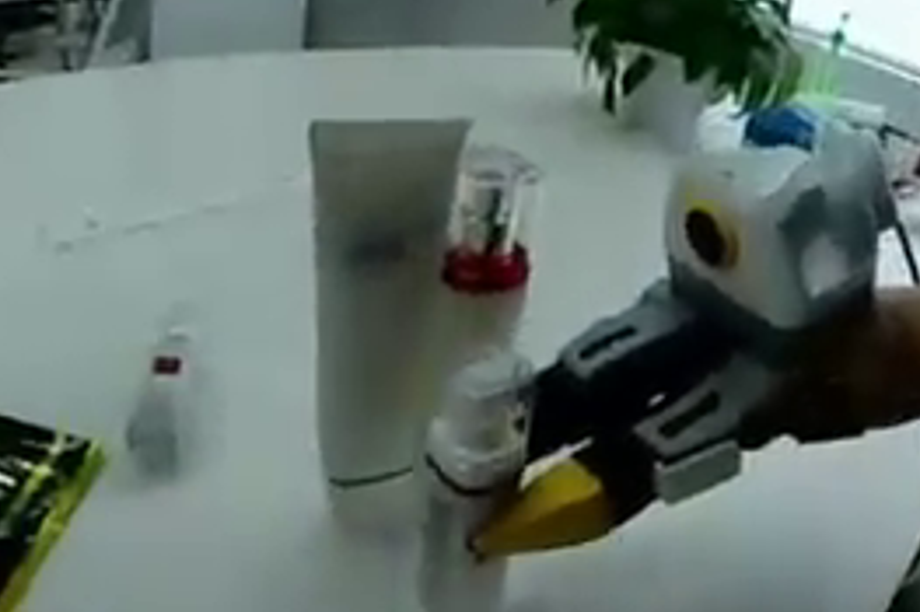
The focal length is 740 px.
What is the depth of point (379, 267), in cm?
26.3
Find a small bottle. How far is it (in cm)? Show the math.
Pixel: (477, 442)
Edges: (425, 481), (508, 493)
Size in the image = sqrt((508 - 425)**2 + (493 - 481)**2) = 84 px
Real size ~ 2.9 cm
Depth = focal length * real size / size in the image = 740 * 2.9 / 84 = 25.5 cm
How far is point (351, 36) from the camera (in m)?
3.589
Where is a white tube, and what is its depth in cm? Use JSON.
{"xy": [383, 180], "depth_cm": 25.0}
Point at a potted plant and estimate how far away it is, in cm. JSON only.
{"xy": [680, 26], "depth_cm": 97.6}
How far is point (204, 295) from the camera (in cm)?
47.5
